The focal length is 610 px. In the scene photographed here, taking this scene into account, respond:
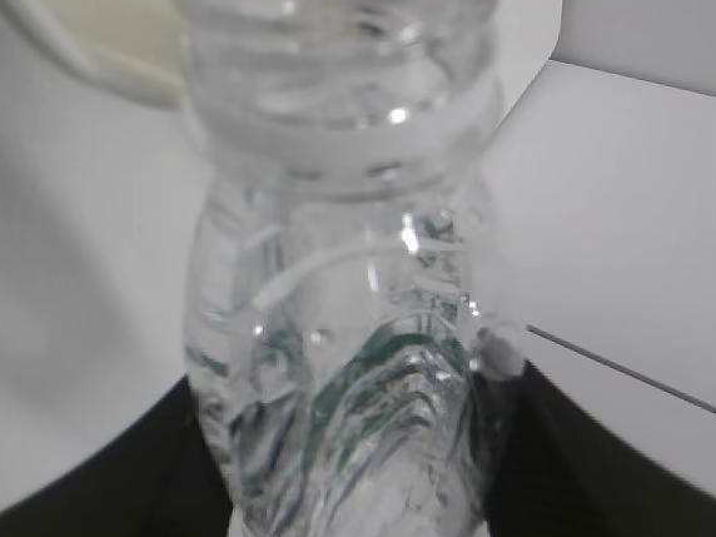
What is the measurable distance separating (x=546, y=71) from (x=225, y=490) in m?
0.771

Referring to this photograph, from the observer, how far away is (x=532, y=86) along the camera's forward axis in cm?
75.8

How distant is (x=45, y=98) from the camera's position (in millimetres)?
269

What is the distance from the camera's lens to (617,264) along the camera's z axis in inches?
21.84

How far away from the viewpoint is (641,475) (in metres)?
0.074

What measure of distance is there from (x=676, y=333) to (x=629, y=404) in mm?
79

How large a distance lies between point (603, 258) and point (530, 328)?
4.02 inches

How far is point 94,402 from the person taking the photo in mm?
354

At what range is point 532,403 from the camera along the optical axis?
0.300 feet

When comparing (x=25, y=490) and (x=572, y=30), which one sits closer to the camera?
(x=25, y=490)

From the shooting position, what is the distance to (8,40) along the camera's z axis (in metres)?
0.248

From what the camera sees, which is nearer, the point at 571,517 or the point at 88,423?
the point at 571,517

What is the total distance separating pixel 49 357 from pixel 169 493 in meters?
0.277

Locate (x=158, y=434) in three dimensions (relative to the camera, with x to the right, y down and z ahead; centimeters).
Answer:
(-2.7, 2.3, 8.5)

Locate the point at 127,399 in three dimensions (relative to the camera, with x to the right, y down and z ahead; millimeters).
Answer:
(-138, 79, 375)

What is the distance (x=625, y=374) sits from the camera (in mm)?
485

